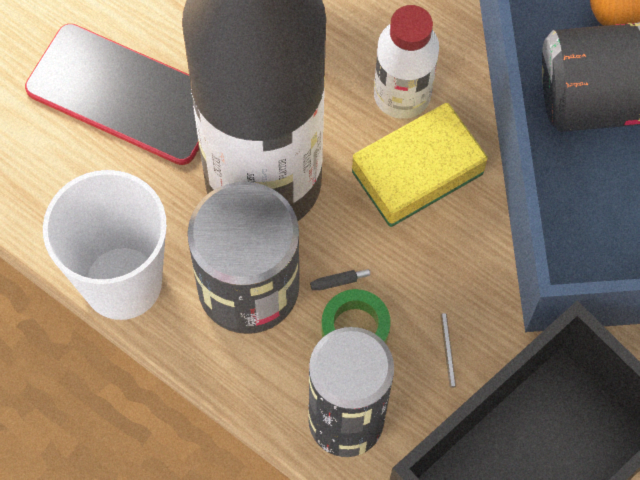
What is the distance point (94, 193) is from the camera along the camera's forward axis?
3.384 feet

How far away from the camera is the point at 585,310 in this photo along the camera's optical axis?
1016mm

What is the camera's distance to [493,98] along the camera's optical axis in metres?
1.16

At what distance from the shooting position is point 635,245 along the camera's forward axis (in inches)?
43.73

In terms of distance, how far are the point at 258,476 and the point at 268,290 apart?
83.5 centimetres

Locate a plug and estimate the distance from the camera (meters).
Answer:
(338, 279), 1.092 meters

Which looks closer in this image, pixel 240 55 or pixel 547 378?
pixel 240 55

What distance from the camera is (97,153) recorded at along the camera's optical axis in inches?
44.78

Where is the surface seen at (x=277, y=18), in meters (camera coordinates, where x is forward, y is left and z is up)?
(0.875, 0.025, 0.129)

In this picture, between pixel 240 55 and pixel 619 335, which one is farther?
pixel 619 335

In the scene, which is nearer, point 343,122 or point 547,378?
point 547,378

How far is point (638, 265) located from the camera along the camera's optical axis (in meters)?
1.10

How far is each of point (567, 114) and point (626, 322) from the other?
156 mm

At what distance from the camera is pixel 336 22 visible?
46.54 inches

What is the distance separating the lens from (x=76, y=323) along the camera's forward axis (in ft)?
6.15

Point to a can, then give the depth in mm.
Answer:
(245,256), 989 mm

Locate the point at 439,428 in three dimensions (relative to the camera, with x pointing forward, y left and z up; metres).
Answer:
(0.984, -0.078, -0.123)

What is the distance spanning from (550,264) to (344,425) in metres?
0.23

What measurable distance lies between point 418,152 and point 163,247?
0.21 meters
